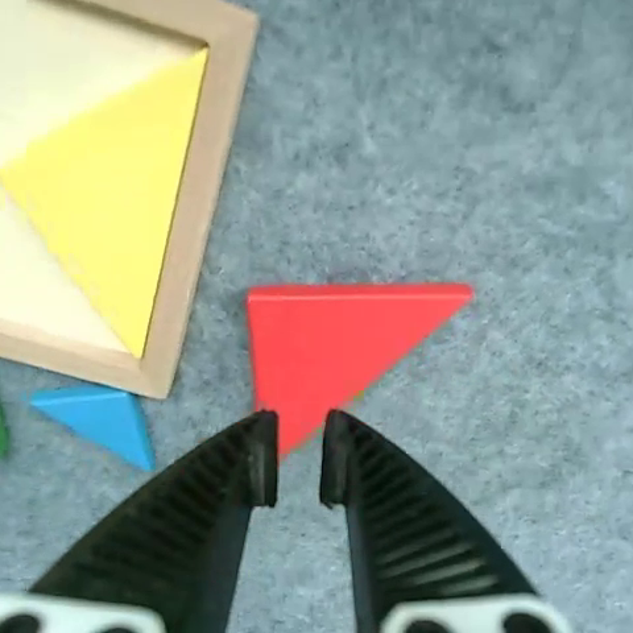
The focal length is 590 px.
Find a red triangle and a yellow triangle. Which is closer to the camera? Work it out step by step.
Red triangle: pixel (325, 342), depth ≈ 18.5 cm
Yellow triangle: pixel (94, 183), depth ≈ 16.4 cm
Depths: 16.4 < 18.5
Closer to the camera: yellow triangle
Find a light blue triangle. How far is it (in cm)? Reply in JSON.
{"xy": [103, 414], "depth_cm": 20.0}
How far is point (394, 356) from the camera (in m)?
0.187
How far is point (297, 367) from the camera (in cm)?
18.9
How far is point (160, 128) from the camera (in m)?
0.157
